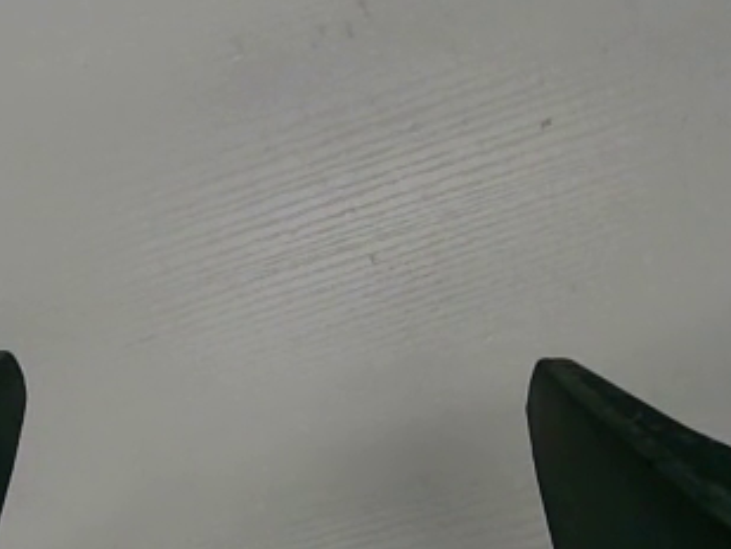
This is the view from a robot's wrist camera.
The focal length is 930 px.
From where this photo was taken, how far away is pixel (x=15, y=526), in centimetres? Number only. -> 33.0
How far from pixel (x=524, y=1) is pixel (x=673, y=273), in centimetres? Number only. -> 10.5
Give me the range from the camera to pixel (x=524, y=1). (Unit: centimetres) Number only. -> 32.0
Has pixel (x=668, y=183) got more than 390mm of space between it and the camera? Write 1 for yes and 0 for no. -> 0
